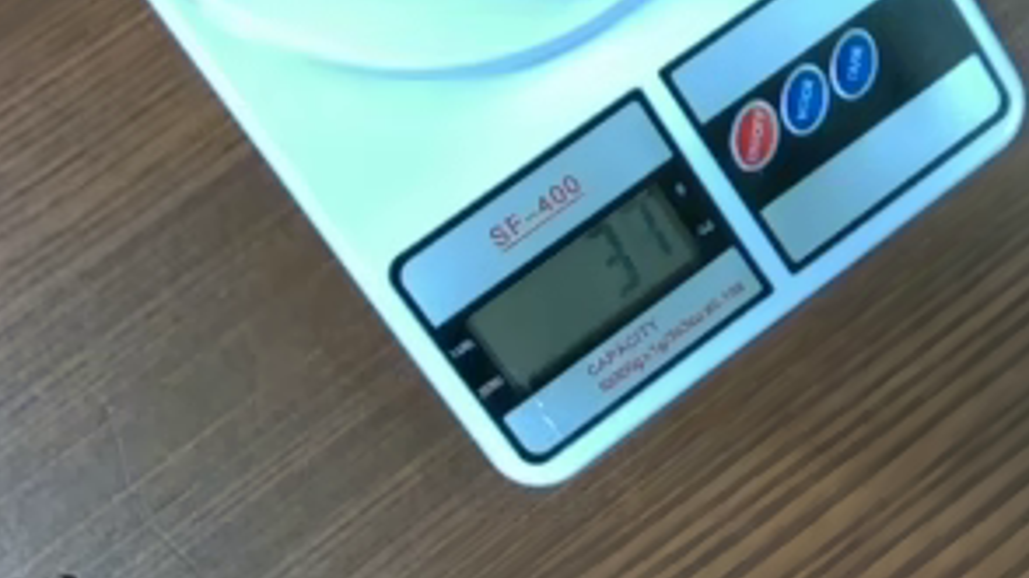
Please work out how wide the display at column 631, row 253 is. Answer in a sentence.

The width across the display at column 631, row 253 works out to 1.9 cm.

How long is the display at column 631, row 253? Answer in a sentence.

The real-world length of the display at column 631, row 253 comes to approximately 5.1 cm.

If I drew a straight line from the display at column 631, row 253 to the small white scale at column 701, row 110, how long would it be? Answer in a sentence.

Going straight from the display at column 631, row 253 to the small white scale at column 701, row 110 covers 3.5 cm.

